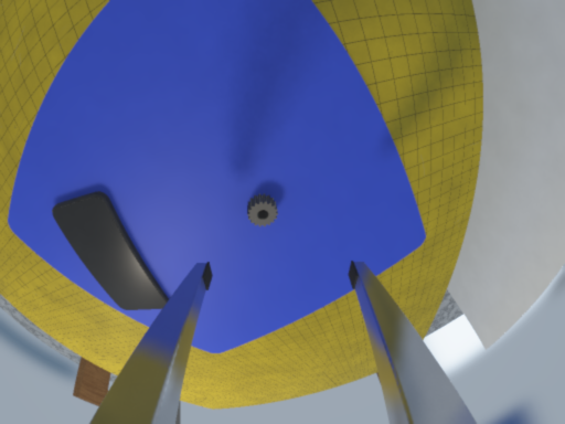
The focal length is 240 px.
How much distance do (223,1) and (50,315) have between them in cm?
50.9

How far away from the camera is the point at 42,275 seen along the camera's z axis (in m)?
0.195

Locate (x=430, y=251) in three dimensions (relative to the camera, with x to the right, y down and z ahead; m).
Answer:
(0.202, 0.053, 0.276)

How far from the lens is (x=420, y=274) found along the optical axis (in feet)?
1.000

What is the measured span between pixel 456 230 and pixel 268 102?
0.291 metres

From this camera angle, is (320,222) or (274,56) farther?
(320,222)

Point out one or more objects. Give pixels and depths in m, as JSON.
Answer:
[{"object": "phone", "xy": [108, 251], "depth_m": 0.181}, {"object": "gear", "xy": [263, 215], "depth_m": 0.187}]

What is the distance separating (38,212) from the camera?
14.9 cm

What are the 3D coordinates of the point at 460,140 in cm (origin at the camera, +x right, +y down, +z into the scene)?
(18.0, -7.2, 18.5)

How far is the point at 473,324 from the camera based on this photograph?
24.16 inches

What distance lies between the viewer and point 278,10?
110 millimetres

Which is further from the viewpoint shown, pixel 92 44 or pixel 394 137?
pixel 394 137

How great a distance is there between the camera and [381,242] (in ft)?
0.794

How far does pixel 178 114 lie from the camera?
0.455ft

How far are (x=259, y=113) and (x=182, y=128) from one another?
54 mm

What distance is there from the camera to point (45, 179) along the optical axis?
135 millimetres

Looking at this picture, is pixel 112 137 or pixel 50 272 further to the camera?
pixel 50 272

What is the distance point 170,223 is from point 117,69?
13.0 centimetres
